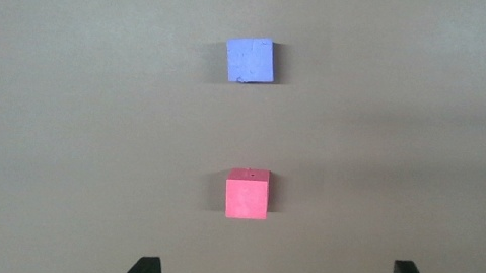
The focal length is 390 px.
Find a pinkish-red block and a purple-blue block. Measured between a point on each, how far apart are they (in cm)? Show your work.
Pinkish-red block: at (246, 200), depth ≈ 57.5 cm
Purple-blue block: at (249, 54), depth ≈ 54.0 cm
Offset across the image ≈ 20.7 cm
Depth offset = 57.5 - 54.0 = 3.5 cm
Total distance = √(offset across the image² + depth offset²) = √(20.7² + 3.5²) = 21.0 cm
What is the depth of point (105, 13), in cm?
57.7
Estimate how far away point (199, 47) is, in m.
0.591
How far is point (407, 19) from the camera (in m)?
0.598
